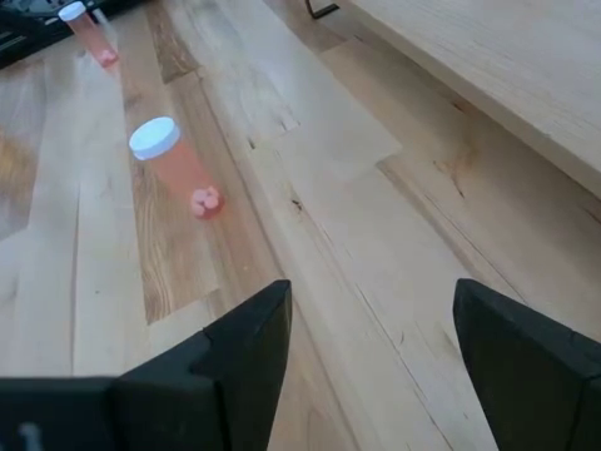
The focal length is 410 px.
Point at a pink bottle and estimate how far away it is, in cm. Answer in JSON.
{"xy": [159, 148], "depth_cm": 21.6}
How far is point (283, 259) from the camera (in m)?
0.22
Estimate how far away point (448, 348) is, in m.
0.17
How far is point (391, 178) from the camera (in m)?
0.24
